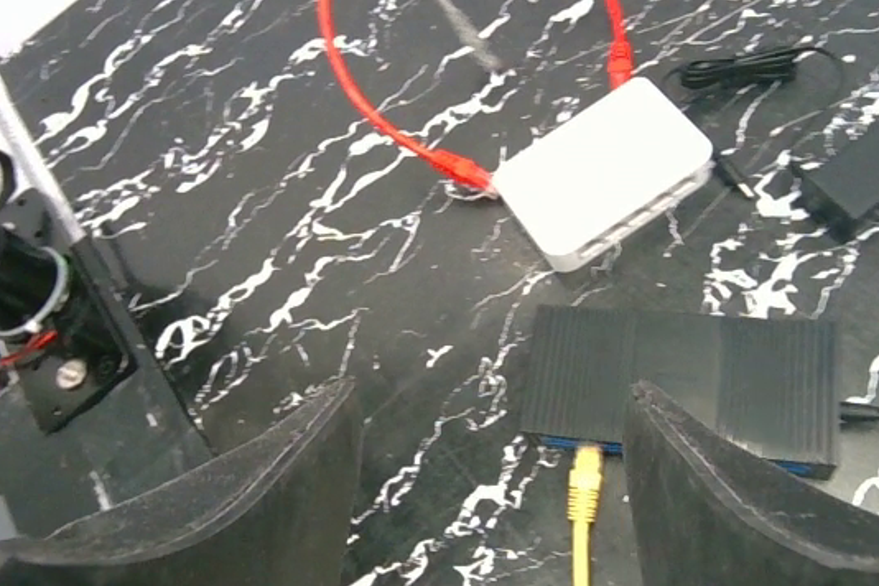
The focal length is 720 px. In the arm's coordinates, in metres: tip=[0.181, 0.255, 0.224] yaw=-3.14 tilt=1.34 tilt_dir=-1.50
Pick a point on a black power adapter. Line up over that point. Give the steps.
Black power adapter: at (865, 181)
Spot straight below the gripper: (602, 533)
Gap right in the image ≈ 0.141 m
Gap up in the image ≈ 0.150 m
Image right, in the arm's axes = (cos(yaw), sin(yaw)) = (cos(-3.14), sin(-3.14)) = (-1.000, -0.002)
Image up, in the arm's axes = (-sin(yaw), cos(yaw)) = (0.002, -1.000)
Move = gap right × image right + gap up × image up = 0.141 × (-1.000, -0.002) + 0.150 × (0.002, -1.000) = (-0.141, -0.150) m
Target = tip + move = (0.181, 0.255) + (-0.141, -0.150) = (0.040, 0.105) m
Length of the move = √((-0.141)² + (-0.150)²) = 0.206 m
Lined up to begin with (within 0.02 m)? 0.206 ≥ 0.02, so no
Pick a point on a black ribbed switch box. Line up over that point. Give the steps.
Black ribbed switch box: at (743, 369)
Spot straight below the gripper: (602, 533)
Gap right in the image ≈ 0.072 m
Gap up in the image ≈ 0.064 m
Image right, in the arm's axes = (cos(yaw), sin(yaw)) = (cos(-3.14), sin(-3.14)) = (-1.000, -0.002)
Image up, in the arm's axes = (-sin(yaw), cos(yaw)) = (0.002, -1.000)
Move = gap right × image right + gap up × image up = 0.072 × (-1.000, -0.002) + 0.064 × (0.002, -1.000) = (-0.072, -0.064) m
Target = tip + move = (0.181, 0.255) + (-0.072, -0.064) = (0.109, 0.191) m
Length of the move = √((-0.072)² + (-0.064)²) = 0.096 m
Lined up to begin with (within 0.02 m)? 0.096 ≥ 0.02, so no
